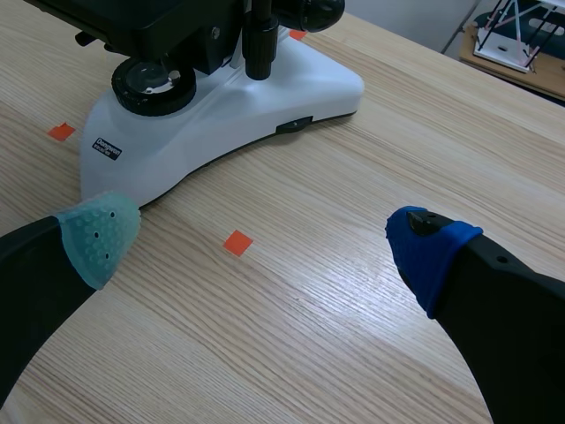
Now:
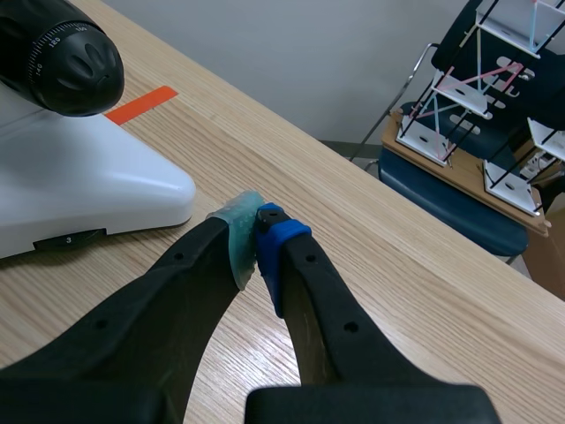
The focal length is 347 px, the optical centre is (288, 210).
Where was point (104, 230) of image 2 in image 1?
[312, 117]
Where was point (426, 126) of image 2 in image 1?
[505, 35]
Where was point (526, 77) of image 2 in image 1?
out of view
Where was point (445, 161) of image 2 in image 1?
[527, 67]
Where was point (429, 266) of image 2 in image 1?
[538, 132]
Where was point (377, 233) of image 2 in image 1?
[491, 112]
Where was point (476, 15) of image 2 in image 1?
out of view
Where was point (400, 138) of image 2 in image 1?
[478, 51]
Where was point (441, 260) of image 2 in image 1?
[548, 127]
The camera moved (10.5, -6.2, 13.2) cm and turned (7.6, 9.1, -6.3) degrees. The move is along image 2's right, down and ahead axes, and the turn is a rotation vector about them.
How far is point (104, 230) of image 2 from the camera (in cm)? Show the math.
Same point in image 1: (312, 117)
Lens distortion: small
Corrected for the turn = (312, 117) rotated by (-7.6, -9.1, 6.3) degrees = (264, 165)
Shift in x = 264 − 104 = 160 px
Pixels from centre = 264 − 288 = -24 px
Depth = (focal length × move right − pixels from centre × move ahead) / shift = (347 × 10.5 − (-24) × 13.2) / 160 = (3643.5 − (-316.8)) / 160 = 3960.3 / 160 = 24.8 cm
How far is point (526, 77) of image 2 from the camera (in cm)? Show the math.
Same point in image 1: out of view, so can't triangulate
Estimated depth ≈ 90.5 cm
